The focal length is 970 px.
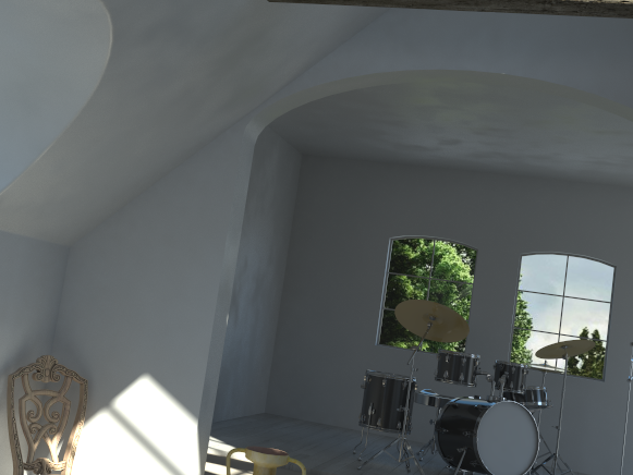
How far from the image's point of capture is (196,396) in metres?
5.67

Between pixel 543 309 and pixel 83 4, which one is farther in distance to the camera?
pixel 543 309

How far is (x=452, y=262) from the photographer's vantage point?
1069 cm

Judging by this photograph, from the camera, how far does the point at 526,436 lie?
8147 mm

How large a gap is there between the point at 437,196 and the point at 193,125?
18.4ft

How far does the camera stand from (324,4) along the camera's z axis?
511 centimetres

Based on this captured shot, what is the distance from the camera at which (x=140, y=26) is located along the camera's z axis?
4.21 metres

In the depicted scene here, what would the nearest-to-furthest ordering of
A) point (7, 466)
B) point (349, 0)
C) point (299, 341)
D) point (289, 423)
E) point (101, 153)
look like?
point (349, 0), point (101, 153), point (7, 466), point (289, 423), point (299, 341)

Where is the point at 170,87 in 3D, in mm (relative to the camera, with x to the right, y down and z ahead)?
(-749, -770, 4896)

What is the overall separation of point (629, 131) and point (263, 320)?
169 inches

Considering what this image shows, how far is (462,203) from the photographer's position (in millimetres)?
10644

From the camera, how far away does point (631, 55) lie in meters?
5.35

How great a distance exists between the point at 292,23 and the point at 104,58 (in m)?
1.20

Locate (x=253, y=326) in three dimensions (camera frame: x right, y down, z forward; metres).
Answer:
(-0.66, 0.92, 10.04)

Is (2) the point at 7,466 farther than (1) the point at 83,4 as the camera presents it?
Yes

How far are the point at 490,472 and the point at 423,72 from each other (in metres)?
3.69

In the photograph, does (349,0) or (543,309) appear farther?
(543,309)

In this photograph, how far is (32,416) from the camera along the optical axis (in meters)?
5.49

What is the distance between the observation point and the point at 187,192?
584cm

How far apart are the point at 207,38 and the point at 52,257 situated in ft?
6.19

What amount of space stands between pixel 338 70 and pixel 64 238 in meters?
1.94

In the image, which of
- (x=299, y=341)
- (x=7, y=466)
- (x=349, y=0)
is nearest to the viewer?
(x=349, y=0)

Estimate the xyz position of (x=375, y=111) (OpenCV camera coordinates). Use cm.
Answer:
(51, -109, 839)
